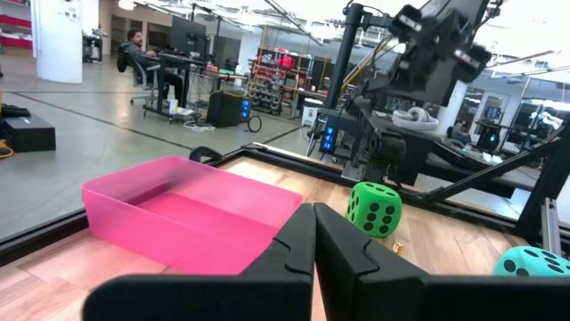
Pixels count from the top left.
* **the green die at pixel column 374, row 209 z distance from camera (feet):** 1.6
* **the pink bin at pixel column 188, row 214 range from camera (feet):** 1.5
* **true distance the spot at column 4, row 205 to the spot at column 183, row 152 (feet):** 5.4
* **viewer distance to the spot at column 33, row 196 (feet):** 6.4
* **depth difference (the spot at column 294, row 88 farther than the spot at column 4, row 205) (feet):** 10.5
